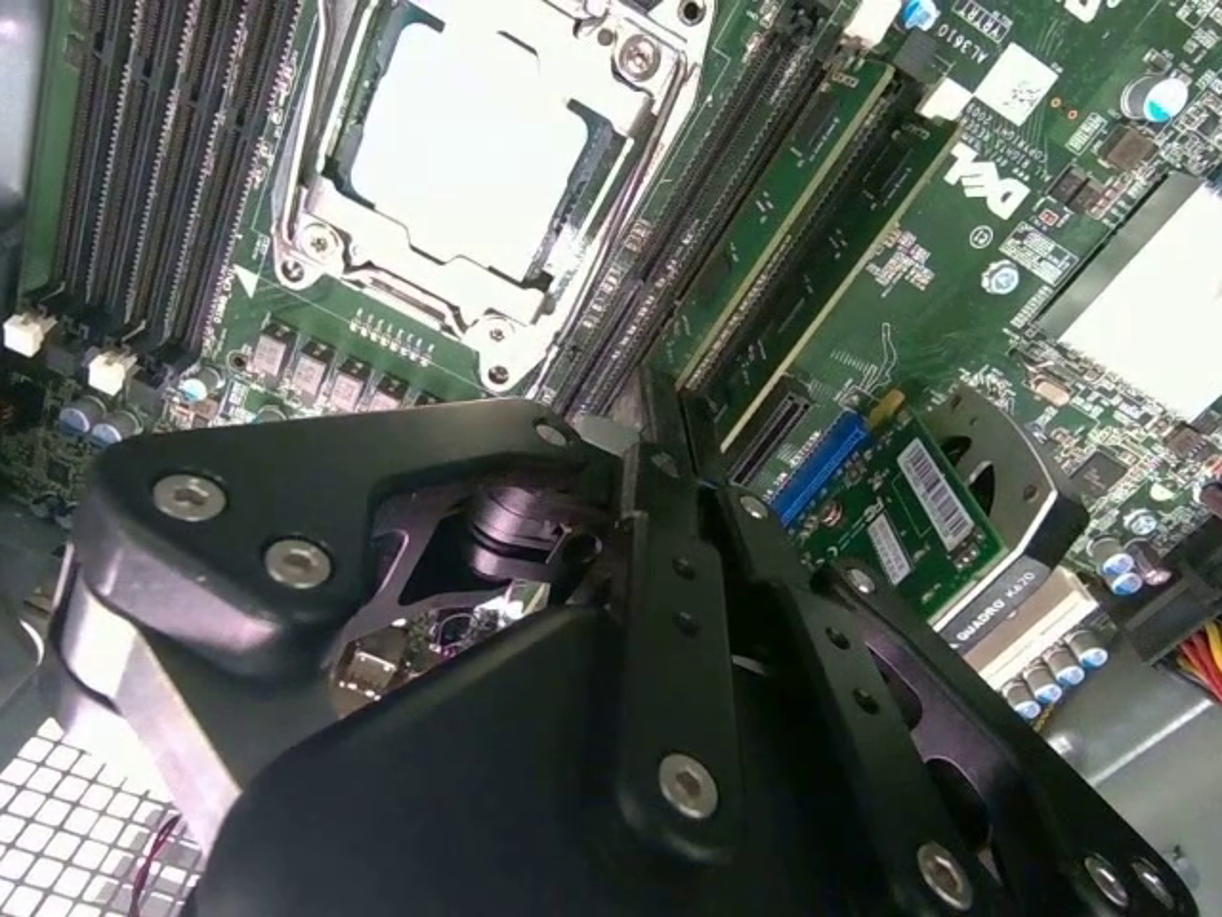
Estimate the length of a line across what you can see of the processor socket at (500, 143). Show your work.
Actual span ≈ 6.9 cm
Edge pixels: (339, 60), (630, 211)
Span in pixels = √((630 - 339)² + (211 - 60)²) = 328 px
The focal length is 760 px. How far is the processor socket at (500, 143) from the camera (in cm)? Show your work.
Depth = focal length × actual span / span in pixels = 760 × 6.9 / 328 = 16.0 cm
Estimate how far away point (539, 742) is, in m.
0.071
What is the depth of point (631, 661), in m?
0.076
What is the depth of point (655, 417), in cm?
14.7
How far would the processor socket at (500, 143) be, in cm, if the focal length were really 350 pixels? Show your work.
Depth = focal length × actual span / span in pixels = 350 × 6.9 / 328 = 7.4 cm
